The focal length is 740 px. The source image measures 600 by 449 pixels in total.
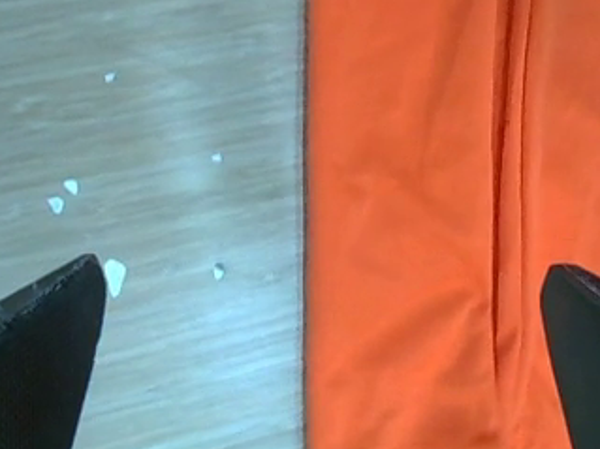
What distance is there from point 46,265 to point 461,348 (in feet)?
0.668

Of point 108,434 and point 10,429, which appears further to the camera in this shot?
point 108,434

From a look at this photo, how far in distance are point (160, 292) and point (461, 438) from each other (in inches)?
6.64

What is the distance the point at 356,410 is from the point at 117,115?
0.593ft

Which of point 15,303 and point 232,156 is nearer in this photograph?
point 15,303

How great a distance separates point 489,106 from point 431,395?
14.9 cm

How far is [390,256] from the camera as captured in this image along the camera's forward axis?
14.24 inches

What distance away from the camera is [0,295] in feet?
1.102

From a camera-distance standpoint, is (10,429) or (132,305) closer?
(10,429)

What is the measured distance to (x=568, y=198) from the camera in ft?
1.244

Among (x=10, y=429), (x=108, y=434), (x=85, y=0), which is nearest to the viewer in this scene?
(x=10, y=429)

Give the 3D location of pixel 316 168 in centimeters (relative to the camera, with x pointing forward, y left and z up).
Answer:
(35.1, -0.8, 2.7)

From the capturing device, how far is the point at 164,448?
359 millimetres

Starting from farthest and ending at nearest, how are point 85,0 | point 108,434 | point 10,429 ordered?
point 108,434
point 85,0
point 10,429

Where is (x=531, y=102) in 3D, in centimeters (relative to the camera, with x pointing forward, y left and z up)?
(36.7, -11.8, 6.2)

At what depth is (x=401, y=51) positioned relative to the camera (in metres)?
0.350

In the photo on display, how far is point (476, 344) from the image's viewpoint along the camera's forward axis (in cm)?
37.5

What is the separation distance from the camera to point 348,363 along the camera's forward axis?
364 millimetres

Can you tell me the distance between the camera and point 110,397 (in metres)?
0.351

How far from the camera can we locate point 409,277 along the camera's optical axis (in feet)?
1.196

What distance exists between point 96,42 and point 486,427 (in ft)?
0.874

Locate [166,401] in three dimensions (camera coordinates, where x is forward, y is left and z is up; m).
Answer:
(0.356, 0.062, -0.083)

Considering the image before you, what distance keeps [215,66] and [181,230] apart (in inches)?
3.05
